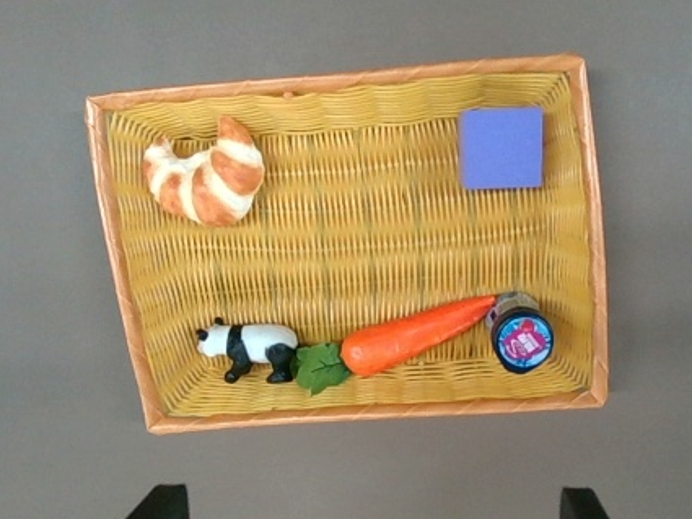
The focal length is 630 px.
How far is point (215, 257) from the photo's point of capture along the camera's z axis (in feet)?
1.92

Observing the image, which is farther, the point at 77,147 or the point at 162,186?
the point at 77,147

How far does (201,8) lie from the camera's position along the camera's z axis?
1.852 feet

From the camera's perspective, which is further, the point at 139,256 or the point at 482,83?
the point at 139,256

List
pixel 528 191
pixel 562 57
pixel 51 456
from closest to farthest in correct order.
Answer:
pixel 562 57 < pixel 528 191 < pixel 51 456

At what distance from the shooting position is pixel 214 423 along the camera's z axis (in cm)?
54.5

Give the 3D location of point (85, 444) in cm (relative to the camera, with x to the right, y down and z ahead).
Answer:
(-25.2, 18.2, 63.4)

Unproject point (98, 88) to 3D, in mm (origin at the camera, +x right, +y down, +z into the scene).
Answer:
(-215, -149, 585)

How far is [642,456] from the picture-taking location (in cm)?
56.5

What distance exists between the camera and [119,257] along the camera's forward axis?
0.54 meters

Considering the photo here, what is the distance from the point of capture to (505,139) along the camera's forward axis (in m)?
0.48

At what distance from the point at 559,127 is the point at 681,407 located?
11.35 inches

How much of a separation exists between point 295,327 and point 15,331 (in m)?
0.27

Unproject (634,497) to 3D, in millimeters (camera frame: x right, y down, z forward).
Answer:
(277, 229, 571)

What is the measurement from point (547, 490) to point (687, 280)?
0.24 meters

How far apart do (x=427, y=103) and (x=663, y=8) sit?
217 millimetres

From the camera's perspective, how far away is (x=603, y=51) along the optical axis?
52.4 centimetres

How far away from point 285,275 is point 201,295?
0.08 meters

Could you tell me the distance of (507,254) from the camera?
54.8cm

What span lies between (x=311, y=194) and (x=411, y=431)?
240mm

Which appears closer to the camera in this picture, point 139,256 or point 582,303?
point 582,303

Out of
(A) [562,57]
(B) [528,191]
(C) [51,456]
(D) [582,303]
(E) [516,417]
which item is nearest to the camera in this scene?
(A) [562,57]

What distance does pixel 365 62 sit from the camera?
0.55 m
